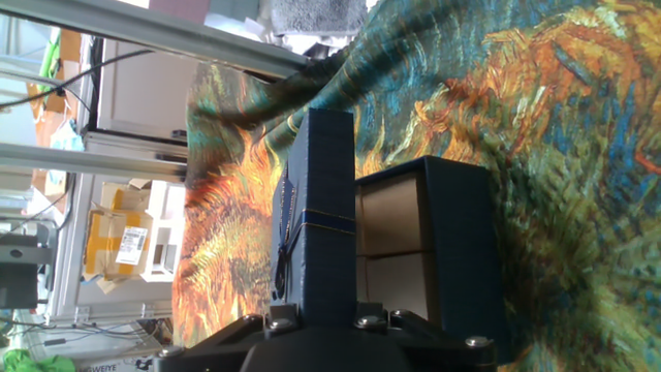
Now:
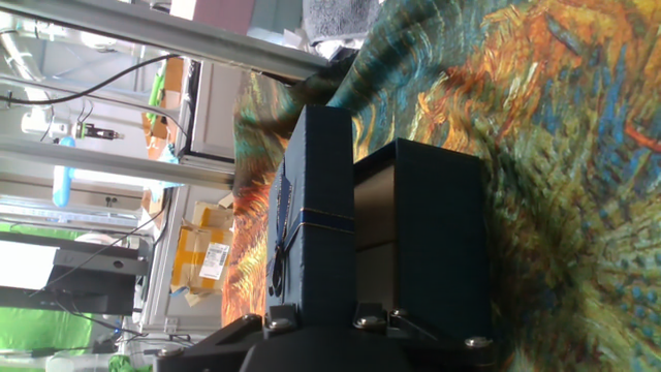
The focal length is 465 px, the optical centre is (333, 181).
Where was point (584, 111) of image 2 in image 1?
[594, 136]
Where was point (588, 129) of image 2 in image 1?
[599, 153]
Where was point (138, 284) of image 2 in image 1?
[41, 273]
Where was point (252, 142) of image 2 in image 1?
[209, 132]
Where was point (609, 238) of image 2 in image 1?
[623, 249]
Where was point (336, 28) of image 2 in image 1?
[311, 24]
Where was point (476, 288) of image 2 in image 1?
[493, 290]
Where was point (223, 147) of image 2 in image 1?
[135, 123]
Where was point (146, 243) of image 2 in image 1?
[45, 228]
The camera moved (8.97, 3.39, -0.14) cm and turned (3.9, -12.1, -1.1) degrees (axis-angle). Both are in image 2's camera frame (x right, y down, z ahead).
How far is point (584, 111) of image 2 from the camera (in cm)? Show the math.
Same point in image 1: (594, 136)
Lens distortion: small
With the camera's turn undone = (594, 136) rotated by (-3.9, 12.1, 1.1) degrees = (742, 170)
Shift in x = 742 - 584 = 158 px
Pixels from centre = 742 - 333 = 409 px
Depth = (focal length * move right - pixels from centre * move ahead) / shift = (465 * 8.97 - 409 * (-0.14)) / 158 = (4171.05 - (-57.26)) / 158 = 4228.31 / 158 = 26.8 cm
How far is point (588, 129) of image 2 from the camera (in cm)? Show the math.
Same point in image 1: (599, 153)
Lens distortion: small
With the camera's turn undone = (599, 153) rotated by (-3.9, 12.1, 1.1) degrees = (749, 190)
Shift in x = 749 - 588 = 161 px
Pixels from centre = 749 - 333 = 416 px
Depth = (focal length * move right - pixels from centre * move ahead) / shift = (465 * 8.97 - 416 * (-0.14)) / 161 = (4171.05 - (-58.24)) / 161 = 4229.29 / 161 = 26.3 cm
